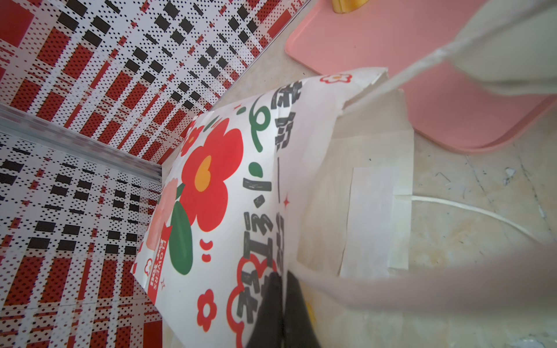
What is the distance between the camera and the surface at (225, 141)? No need to be exact. Don't use digits.
=> one hundred seventy-three millimetres
Give me the range from the camera to the surface at (138, 25). No need to be exact. Don't use digits.
=> three hundred ninety millimetres
What's the depth of the surface at (341, 281) in this frame? No need to be exact. Don't use digits.
=> two hundred four millimetres
Could you figure out which of the surface at (126, 208) and the surface at (169, 18) is farther away?
=> the surface at (126, 208)
So how far away from us is the surface at (124, 157) in this picture? No need to be exact. Don't use digits.
=> five hundred thirty millimetres
How far from the surface at (225, 141) is the surface at (169, 18)? No need to be exact. Don't use digits.
=> four hundred one millimetres
100 millimetres — is the surface at (126, 336) closer than that to the camera?
=> no
